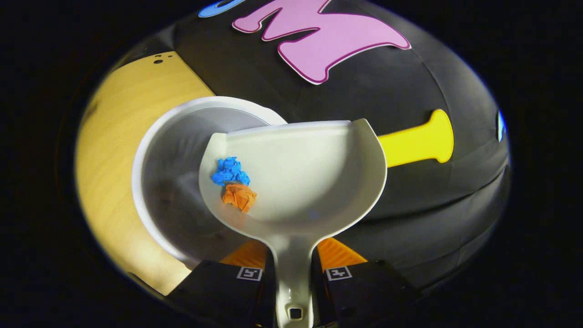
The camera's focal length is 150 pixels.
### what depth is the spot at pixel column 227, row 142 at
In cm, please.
19.0 cm.

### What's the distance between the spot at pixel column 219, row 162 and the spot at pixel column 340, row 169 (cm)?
15.0 cm.

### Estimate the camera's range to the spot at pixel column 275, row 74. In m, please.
0.261 m.

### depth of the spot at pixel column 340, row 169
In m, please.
0.164 m.

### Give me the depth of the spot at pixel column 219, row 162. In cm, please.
16.9 cm.

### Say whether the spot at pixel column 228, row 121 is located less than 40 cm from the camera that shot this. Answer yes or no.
Yes.

